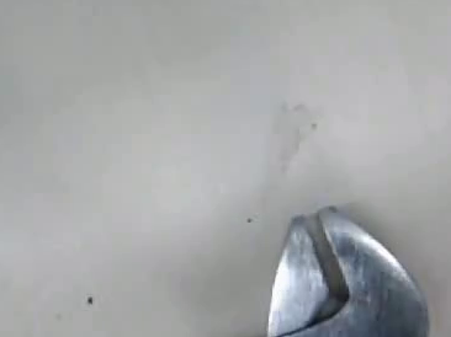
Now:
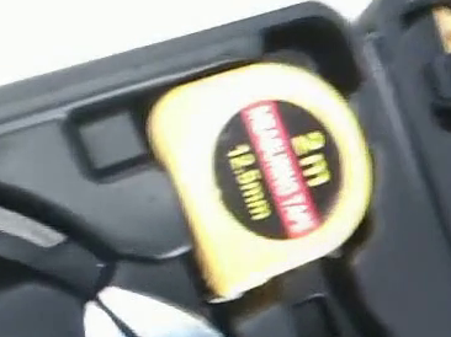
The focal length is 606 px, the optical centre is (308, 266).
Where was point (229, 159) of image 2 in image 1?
out of view
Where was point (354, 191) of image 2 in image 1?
out of view
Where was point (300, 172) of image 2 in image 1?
out of view
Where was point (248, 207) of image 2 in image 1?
out of view
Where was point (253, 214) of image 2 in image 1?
out of view
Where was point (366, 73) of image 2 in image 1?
out of view
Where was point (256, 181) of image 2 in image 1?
out of view
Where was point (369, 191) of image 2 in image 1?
out of view
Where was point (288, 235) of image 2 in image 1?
out of view
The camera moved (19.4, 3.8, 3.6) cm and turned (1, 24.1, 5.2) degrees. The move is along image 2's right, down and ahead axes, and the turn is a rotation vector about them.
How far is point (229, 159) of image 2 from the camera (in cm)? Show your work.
In image 1: out of view, so can't triangulate
Estimated depth ≈ 17.0 cm
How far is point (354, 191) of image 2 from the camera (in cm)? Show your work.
In image 1: out of view, so can't triangulate
Estimated depth ≈ 18.4 cm
